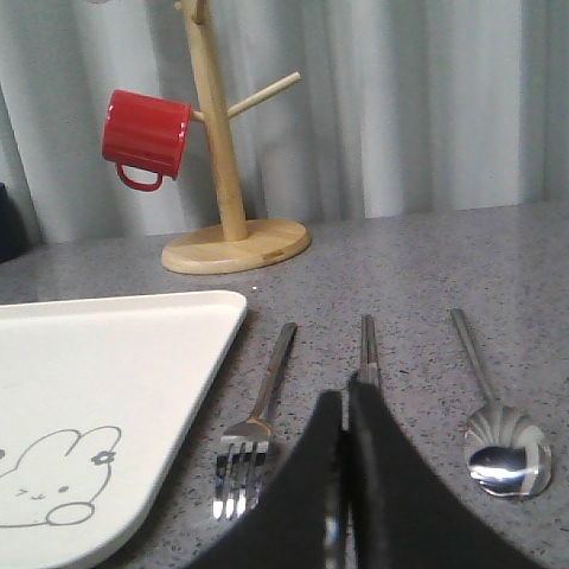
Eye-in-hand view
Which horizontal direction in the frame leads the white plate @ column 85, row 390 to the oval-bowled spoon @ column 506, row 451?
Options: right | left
right
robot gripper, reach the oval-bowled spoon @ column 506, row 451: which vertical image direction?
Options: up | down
down
